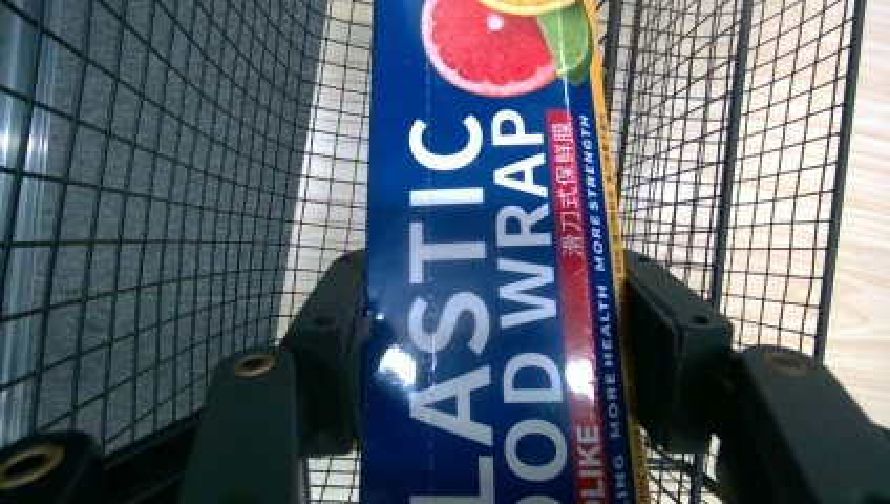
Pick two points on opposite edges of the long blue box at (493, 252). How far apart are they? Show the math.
True size ≈ 4.5 cm
Opposite edges: (366, 252), (620, 252)
Size in pixels = 620 - 366 = 254 px
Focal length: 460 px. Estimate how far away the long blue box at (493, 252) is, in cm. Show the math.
Distance from the camera = focal length · true size / size in pixels = 460 · 4.5 / 254 = 8.1 cm
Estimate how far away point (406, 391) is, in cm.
7.8
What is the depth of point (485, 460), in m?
0.074
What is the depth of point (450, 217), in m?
0.082
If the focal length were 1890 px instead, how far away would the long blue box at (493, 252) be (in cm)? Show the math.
Distance from the camera = focal length · true size / size in pixels = 1890 · 4.5 / 254 = 33.5 cm
